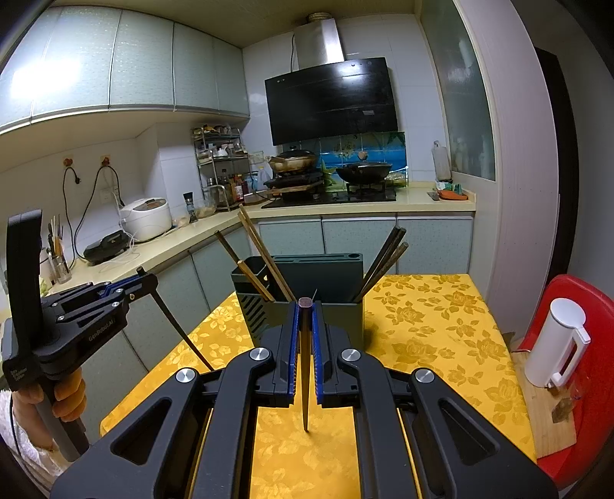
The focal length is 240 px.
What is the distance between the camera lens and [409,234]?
1.02 m

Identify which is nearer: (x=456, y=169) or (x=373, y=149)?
(x=456, y=169)

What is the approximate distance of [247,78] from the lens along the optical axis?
58.36 inches

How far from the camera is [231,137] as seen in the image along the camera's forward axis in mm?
1527

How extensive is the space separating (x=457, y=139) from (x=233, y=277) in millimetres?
1365

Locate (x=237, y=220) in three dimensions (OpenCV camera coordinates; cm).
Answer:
(-35.6, -16.8, 120.9)

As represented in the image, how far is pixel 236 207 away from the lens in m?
1.50

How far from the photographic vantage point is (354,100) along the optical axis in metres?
1.22

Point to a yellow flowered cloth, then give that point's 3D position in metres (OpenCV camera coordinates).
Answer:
(434, 330), at (0.247, 0.150, 0.386)

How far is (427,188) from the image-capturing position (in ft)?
4.36

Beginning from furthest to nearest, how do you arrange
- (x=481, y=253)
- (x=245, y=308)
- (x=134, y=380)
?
(x=481, y=253) > (x=134, y=380) > (x=245, y=308)

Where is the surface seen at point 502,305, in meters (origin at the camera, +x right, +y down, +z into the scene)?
(0.813, 0.219, 0.699)

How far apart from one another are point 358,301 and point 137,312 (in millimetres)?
761

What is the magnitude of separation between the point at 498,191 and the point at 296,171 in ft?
3.46

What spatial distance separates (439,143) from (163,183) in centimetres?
171.4

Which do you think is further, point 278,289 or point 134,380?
point 134,380

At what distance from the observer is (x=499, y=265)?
0.66m

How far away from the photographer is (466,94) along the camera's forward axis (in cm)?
69.8
